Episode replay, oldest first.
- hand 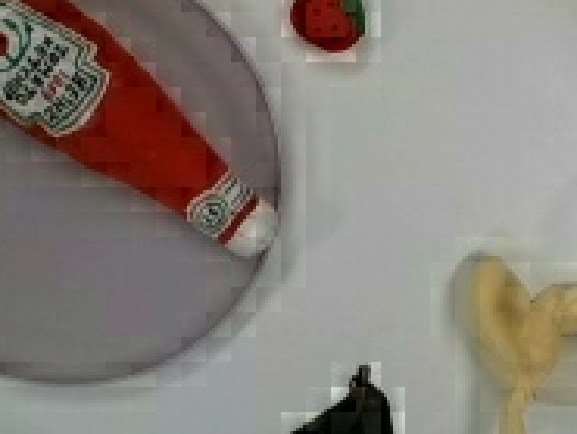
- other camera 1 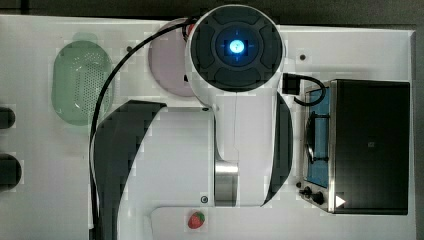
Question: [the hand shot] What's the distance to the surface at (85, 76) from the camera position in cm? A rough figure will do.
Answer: From the lens, the surface at (85, 76) is about 52 centimetres away.

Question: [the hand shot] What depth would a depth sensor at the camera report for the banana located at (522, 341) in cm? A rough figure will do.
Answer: The banana located at (522, 341) is at a depth of 56 centimetres.

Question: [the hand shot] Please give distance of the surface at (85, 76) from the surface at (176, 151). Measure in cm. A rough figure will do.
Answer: The surface at (85, 76) and the surface at (176, 151) sit about 6 centimetres from each other.

